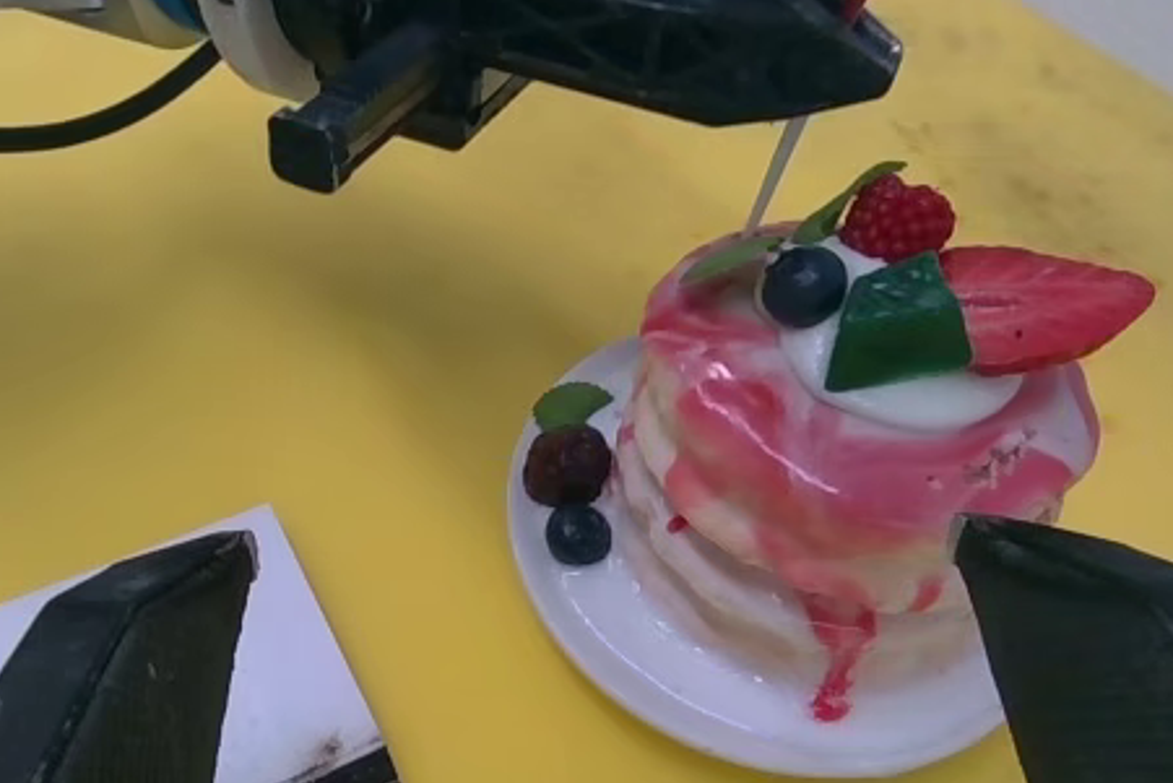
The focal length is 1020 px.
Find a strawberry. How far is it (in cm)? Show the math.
Location: (1033, 310)
Endpoints: (963, 310), (1143, 310)
Size in the image = 1143 − 963 = 180 px
Actual size ≈ 2.8 cm
Distance from the camera = focal length × actual size ÷ size in the image = 1020 × 2.8 ÷ 180 = 15.9 cm
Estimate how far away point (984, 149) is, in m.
0.339
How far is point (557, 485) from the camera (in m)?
0.217
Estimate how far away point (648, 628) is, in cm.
20.7
